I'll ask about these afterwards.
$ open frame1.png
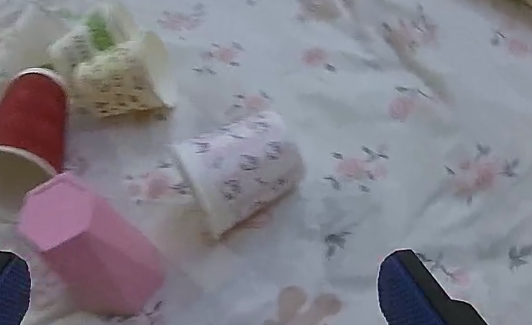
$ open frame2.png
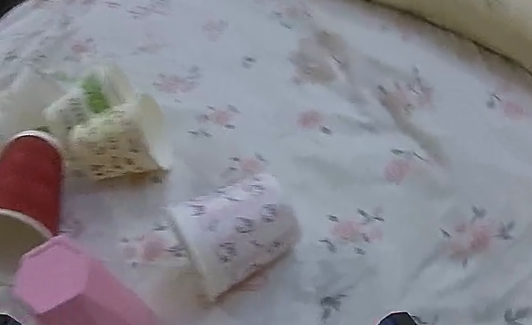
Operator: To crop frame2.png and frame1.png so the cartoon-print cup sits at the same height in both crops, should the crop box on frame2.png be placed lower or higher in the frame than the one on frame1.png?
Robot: lower
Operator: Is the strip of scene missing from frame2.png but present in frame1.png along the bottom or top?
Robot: bottom
